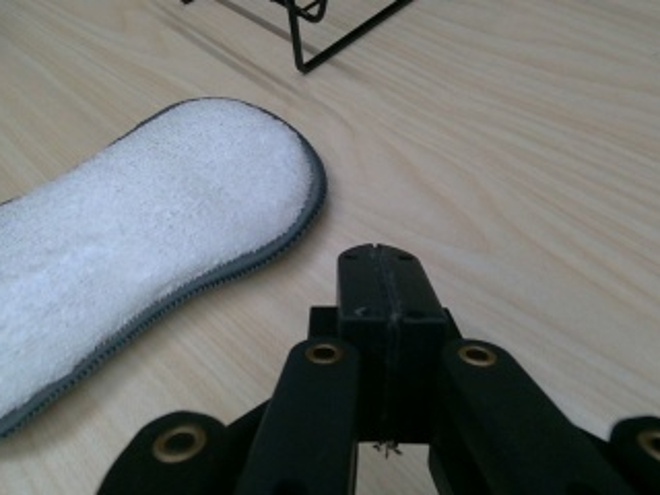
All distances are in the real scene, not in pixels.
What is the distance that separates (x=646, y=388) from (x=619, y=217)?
66 mm

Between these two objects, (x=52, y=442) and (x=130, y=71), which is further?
(x=130, y=71)

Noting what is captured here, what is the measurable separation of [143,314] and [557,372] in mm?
138

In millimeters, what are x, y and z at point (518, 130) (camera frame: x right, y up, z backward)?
(85, 52, -200)

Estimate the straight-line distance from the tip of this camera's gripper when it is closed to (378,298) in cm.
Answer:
3.0

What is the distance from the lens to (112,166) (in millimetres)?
177

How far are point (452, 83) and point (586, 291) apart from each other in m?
0.12

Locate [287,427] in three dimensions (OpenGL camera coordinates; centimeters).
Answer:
(-0.5, -2.2, -5.5)

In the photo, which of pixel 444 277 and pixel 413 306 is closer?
pixel 413 306

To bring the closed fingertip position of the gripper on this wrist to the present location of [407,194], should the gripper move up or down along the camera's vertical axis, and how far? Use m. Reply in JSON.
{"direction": "up", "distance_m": 0.028}

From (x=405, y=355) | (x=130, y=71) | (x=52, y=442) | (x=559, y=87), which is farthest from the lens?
(x=130, y=71)

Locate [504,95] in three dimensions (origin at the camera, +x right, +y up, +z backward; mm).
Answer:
(83, 72, -212)

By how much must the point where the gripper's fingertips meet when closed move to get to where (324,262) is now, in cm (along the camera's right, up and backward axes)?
(-1.1, 0.1, -5.9)

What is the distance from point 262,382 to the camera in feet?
0.49

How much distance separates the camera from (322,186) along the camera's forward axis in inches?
7.08

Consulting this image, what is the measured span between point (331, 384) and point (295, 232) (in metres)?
0.11

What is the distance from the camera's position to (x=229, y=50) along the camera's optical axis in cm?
24.4

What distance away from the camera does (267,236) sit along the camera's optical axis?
164mm

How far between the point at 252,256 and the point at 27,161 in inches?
5.17

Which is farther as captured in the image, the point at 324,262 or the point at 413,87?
the point at 413,87

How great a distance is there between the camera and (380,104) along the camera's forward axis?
21.5cm

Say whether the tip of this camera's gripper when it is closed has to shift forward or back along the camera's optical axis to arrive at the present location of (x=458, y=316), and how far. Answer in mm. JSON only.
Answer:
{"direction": "forward", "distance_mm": 44}

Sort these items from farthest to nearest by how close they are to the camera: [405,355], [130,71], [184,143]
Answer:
[130,71]
[184,143]
[405,355]

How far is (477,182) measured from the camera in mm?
187

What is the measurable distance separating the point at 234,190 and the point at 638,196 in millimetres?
160

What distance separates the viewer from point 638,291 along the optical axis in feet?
0.52

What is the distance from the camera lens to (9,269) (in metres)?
0.15
